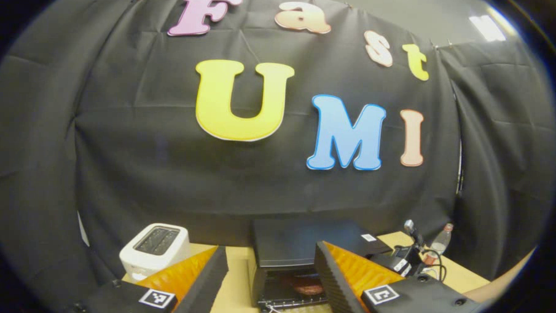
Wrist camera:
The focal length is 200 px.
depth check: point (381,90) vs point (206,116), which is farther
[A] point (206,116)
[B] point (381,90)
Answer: B
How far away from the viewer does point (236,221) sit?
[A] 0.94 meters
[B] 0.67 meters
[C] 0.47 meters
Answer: B
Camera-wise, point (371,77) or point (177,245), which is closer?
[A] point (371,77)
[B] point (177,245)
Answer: B
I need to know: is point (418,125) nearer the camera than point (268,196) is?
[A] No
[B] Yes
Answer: A
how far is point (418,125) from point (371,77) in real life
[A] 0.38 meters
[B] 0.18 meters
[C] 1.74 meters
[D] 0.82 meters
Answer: A
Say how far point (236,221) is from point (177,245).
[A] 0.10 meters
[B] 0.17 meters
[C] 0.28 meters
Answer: C
